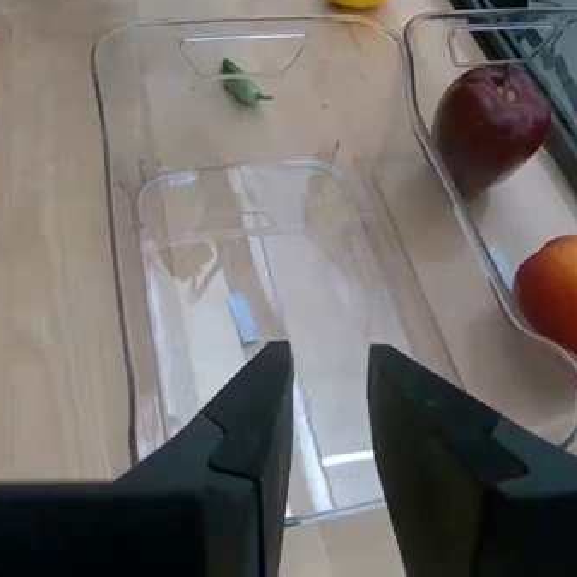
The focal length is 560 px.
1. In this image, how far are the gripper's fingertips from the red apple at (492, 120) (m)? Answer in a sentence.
Right now, the red apple at (492, 120) is 0.277 m from the gripper tips.
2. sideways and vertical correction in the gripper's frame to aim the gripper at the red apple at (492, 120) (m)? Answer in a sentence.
To center the red apple at (492, 120) on the tool axis, the gripper moves 0.117 m right and 0.024 m up.
